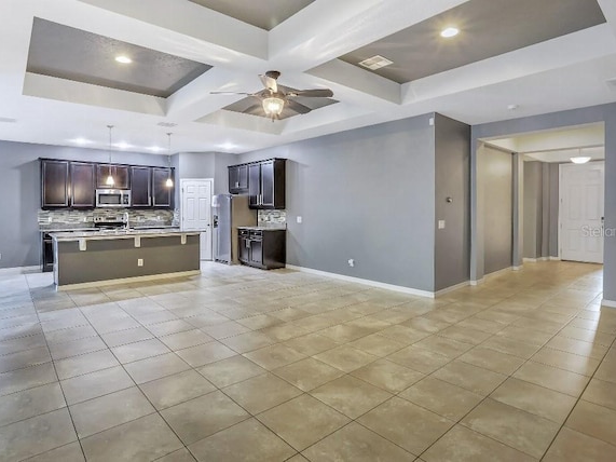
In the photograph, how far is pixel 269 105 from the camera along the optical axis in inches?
151

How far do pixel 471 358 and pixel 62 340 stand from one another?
3.89 meters

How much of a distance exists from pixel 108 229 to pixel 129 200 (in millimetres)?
868

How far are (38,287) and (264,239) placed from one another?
13.3 ft

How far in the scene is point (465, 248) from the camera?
20.7 ft

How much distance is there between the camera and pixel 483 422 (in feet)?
7.68

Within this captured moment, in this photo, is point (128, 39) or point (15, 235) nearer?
point (128, 39)

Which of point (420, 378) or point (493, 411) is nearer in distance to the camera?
point (493, 411)

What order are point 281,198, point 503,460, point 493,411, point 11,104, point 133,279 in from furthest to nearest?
point 281,198, point 133,279, point 11,104, point 493,411, point 503,460

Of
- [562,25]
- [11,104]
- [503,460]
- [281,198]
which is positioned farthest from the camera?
[281,198]

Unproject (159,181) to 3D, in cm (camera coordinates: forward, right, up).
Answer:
(933, -375, 123)

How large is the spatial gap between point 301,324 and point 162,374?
1.68 metres

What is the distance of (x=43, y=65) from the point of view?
4335mm

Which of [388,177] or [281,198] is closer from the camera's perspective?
[388,177]

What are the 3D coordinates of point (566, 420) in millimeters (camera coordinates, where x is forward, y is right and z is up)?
(2370, 1613, -1181)

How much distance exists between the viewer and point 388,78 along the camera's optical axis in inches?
192

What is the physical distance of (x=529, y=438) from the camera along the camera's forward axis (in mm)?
2177

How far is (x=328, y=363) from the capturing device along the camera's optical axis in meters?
3.19

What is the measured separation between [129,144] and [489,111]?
6.96 metres

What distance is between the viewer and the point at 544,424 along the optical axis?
232cm

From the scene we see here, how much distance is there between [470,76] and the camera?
443cm

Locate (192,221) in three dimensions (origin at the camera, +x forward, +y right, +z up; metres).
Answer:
(9.40, -2.92, 0.23)

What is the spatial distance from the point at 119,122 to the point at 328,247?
4.19 metres
